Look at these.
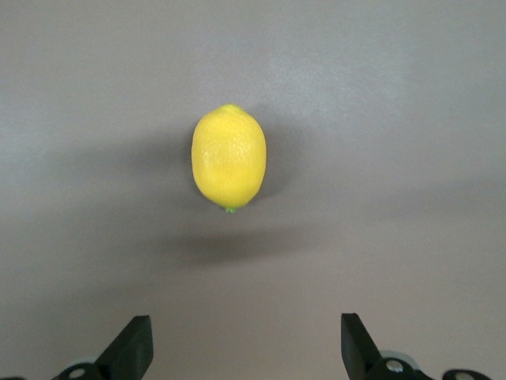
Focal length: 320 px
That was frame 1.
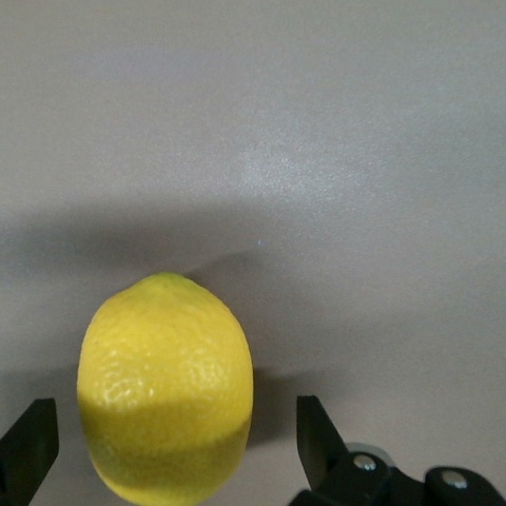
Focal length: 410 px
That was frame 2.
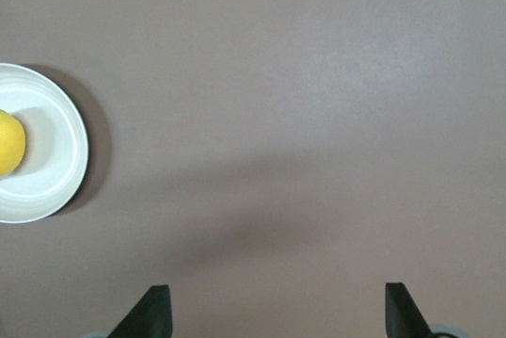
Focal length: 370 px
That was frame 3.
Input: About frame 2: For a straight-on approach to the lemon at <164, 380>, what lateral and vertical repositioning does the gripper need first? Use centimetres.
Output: About 0.2 cm left and 2.6 cm up.
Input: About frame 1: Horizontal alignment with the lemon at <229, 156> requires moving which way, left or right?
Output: The answer is left.
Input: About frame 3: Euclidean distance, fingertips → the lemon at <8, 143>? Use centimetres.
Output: Roughly 44.2 cm.
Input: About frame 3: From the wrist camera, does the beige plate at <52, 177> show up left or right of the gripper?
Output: For the beige plate at <52, 177>, it's left.
